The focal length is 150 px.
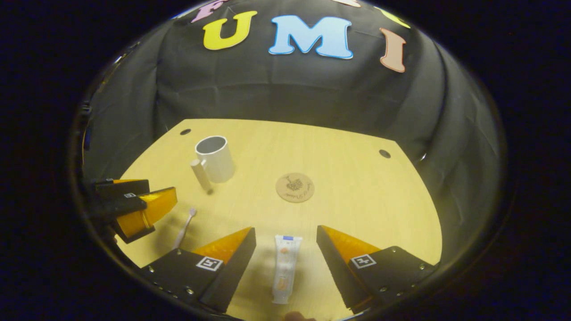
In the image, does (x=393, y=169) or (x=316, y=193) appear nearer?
(x=316, y=193)

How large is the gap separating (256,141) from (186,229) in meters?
0.376

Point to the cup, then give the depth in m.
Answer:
[215, 158], 0.271 m

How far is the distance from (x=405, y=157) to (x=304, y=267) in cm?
60.7

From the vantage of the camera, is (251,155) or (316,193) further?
(251,155)

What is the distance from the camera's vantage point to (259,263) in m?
0.188

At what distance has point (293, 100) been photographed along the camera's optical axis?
1.908 ft

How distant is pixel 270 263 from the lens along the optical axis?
0.621 ft

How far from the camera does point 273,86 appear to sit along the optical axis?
55.3 cm

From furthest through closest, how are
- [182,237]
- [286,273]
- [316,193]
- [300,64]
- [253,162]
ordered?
1. [300,64]
2. [253,162]
3. [316,193]
4. [182,237]
5. [286,273]

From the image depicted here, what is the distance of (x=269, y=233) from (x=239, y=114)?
66.0cm

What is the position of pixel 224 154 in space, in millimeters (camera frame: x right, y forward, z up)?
(-131, 284, 24)

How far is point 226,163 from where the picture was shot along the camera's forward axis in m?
0.303

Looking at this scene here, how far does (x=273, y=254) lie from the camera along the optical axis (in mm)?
204

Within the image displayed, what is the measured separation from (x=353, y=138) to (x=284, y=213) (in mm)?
461

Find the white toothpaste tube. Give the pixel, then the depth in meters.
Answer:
[284,269], 0.167 meters

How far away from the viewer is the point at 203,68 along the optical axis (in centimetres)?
49.3

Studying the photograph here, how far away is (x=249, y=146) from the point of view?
45.7cm

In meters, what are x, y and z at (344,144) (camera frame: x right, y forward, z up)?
(0.218, 0.503, 0.085)
